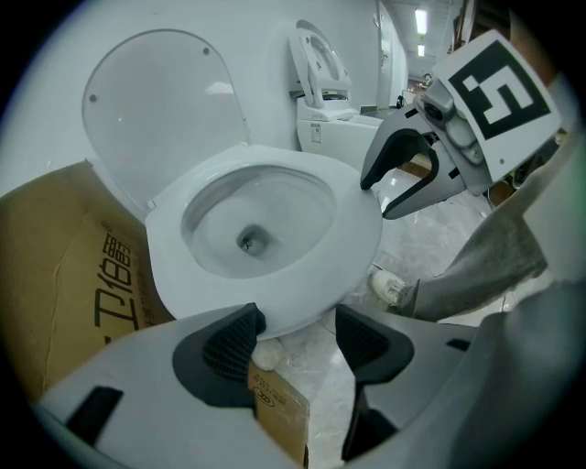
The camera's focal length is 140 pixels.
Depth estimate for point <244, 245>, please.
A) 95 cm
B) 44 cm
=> B
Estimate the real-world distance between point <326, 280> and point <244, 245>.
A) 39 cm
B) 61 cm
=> A
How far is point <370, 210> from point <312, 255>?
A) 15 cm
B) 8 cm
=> B
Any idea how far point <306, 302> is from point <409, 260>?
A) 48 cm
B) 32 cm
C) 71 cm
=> C
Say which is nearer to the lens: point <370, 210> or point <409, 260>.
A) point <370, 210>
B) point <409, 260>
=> A
